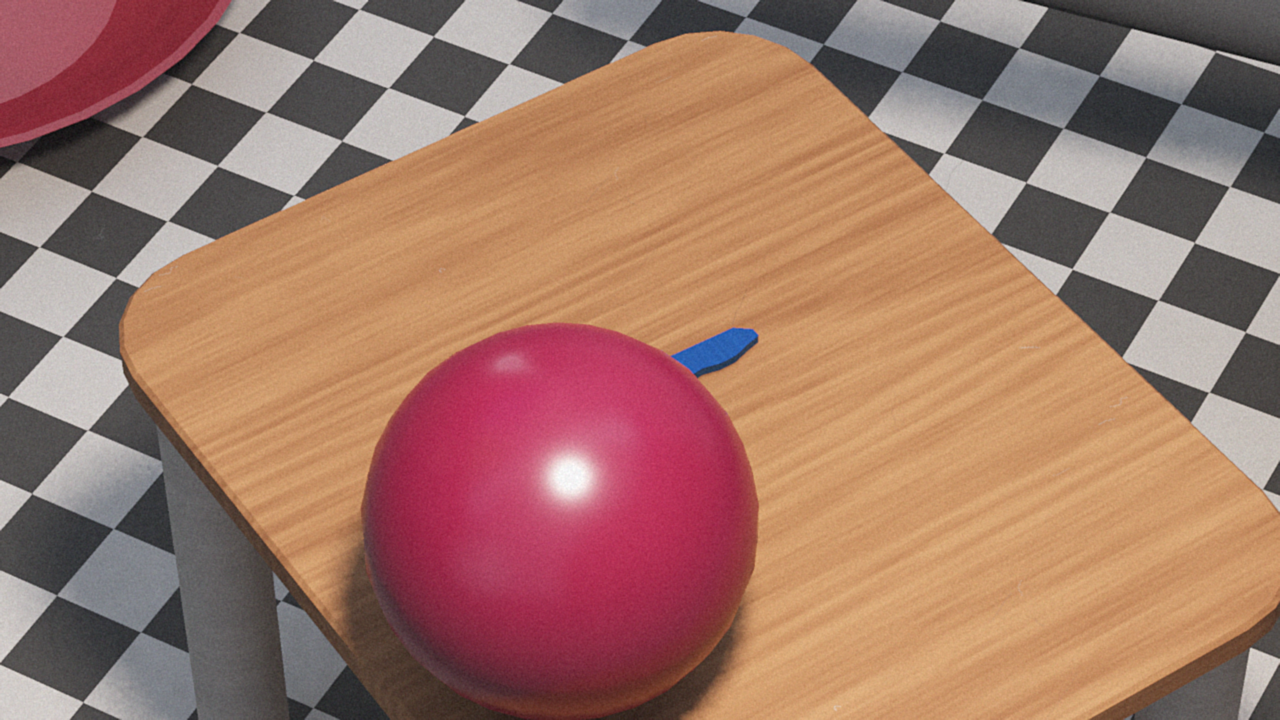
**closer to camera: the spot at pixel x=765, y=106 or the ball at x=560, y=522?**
That's the ball at x=560, y=522.

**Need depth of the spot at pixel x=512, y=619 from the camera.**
23.7 inches or so.

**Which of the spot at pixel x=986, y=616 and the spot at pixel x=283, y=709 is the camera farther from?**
The spot at pixel x=283, y=709 is deeper.

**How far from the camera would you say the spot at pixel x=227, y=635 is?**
Somewhere near 30.0 inches.

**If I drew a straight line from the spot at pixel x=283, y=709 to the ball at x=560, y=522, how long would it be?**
Close to 8.1 inches.

